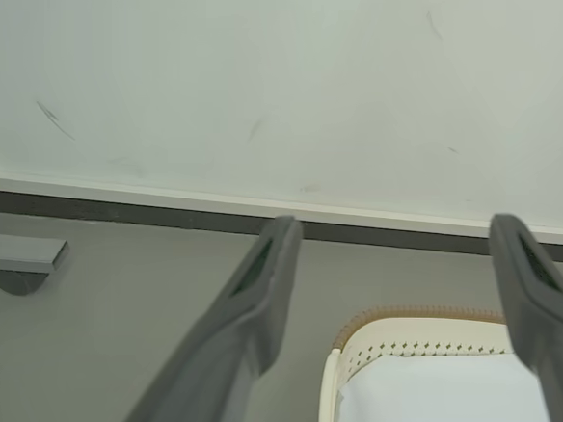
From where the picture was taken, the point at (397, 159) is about 66.3 cm away.
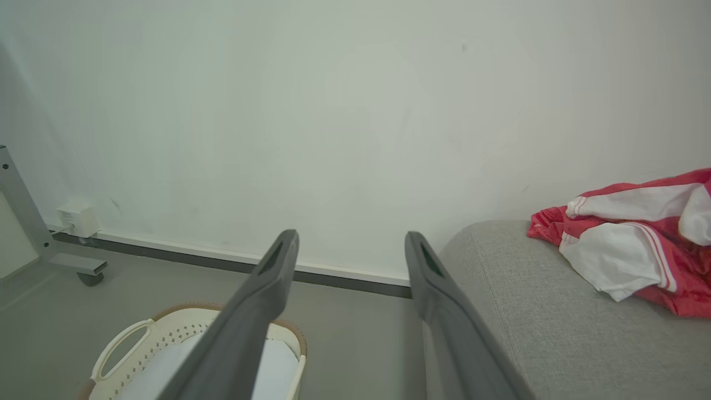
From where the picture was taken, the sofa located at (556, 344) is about 24.5 cm away.
